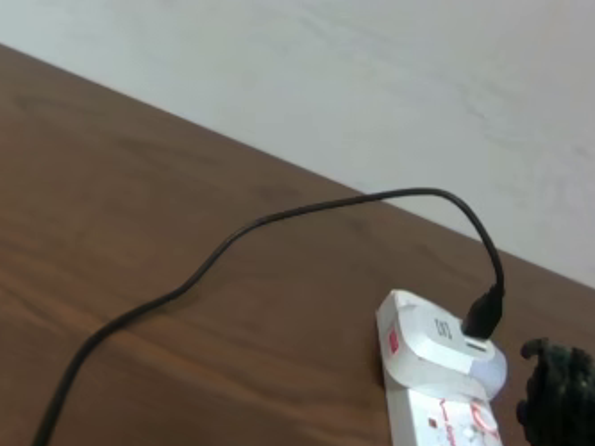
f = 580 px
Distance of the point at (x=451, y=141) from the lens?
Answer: 0.610 metres
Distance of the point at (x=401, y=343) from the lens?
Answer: 0.366 metres
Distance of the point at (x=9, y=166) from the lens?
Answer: 0.409 metres
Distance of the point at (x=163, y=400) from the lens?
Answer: 0.297 metres
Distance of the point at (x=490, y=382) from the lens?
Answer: 0.371 metres
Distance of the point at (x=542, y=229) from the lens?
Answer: 0.652 metres
